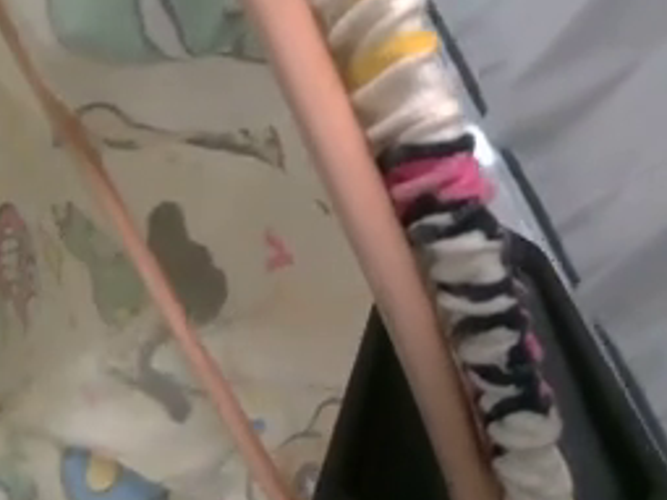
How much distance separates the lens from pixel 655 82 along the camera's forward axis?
4.768ft

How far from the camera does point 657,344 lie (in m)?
1.539

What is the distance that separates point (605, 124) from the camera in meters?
1.556

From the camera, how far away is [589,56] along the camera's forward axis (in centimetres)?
154.2

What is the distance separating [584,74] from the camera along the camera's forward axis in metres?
1.562

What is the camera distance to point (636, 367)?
5.030 feet
